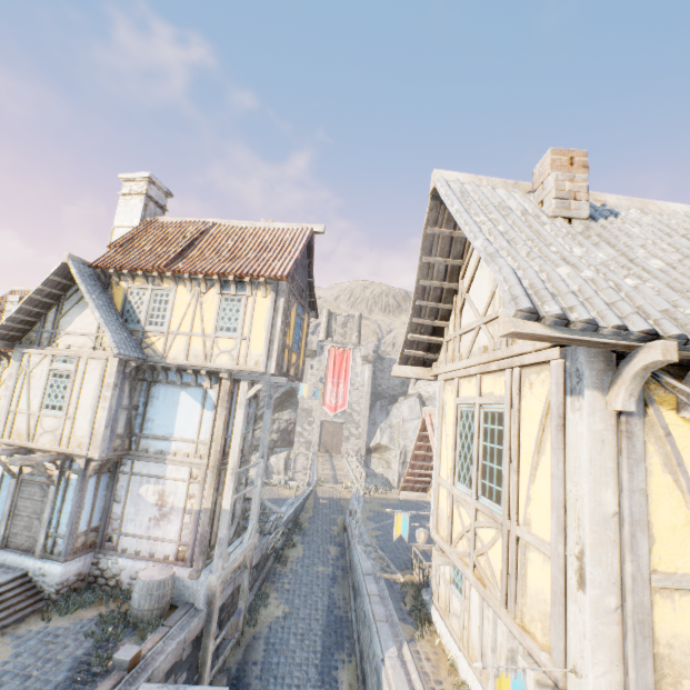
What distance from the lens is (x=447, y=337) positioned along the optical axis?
6.78 metres

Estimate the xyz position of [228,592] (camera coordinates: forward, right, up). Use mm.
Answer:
(11755, -3845, -8159)

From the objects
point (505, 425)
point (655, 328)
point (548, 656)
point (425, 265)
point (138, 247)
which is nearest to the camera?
point (655, 328)

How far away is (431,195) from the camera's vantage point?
583cm

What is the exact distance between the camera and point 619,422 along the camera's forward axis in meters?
3.17

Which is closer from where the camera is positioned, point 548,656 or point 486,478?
point 548,656

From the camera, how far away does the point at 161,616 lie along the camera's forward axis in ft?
31.6

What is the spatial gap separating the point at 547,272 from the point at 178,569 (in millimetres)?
12427

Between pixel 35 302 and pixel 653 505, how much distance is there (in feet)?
50.8

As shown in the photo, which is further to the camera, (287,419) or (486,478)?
(287,419)

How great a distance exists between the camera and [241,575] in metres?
12.8

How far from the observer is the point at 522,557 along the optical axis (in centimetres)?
381

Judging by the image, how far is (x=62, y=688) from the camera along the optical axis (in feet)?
23.9

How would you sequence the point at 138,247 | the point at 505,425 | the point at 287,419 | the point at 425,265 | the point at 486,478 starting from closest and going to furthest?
the point at 505,425 < the point at 486,478 < the point at 425,265 < the point at 138,247 < the point at 287,419

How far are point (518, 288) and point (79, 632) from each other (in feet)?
41.4

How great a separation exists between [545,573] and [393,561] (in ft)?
43.7

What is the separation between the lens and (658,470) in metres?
3.12

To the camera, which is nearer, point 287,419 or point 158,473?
point 158,473

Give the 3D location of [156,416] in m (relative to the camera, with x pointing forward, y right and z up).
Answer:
(11.71, -6.20, -2.33)

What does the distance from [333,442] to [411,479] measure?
34.4 meters

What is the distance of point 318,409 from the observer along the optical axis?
4557 centimetres

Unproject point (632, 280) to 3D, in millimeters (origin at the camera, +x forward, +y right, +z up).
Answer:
(3505, 2849, 640)

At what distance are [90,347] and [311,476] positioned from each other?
860 inches
